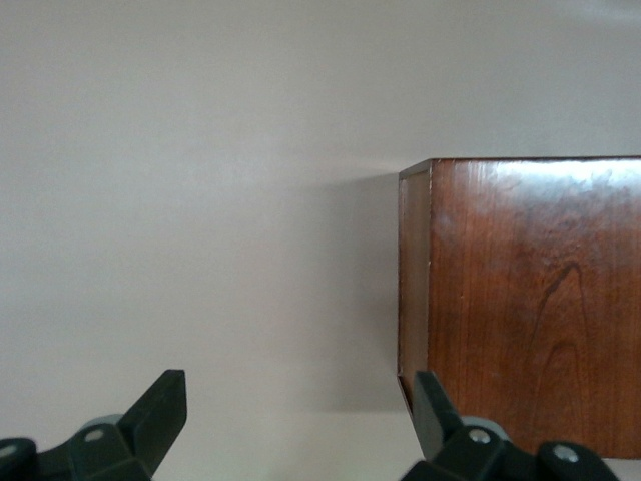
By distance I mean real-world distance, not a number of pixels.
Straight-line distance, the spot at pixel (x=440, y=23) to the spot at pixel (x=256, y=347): 23.6 inches.
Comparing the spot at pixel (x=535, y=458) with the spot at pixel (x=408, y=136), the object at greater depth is the spot at pixel (x=408, y=136).
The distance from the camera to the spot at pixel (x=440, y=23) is 23.5 inches.
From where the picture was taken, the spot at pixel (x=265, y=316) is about 25.8 inches away.
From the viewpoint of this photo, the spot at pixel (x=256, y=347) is 26.1 inches away.
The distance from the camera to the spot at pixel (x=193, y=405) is 26.7 inches.
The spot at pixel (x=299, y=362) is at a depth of 26.1 inches.
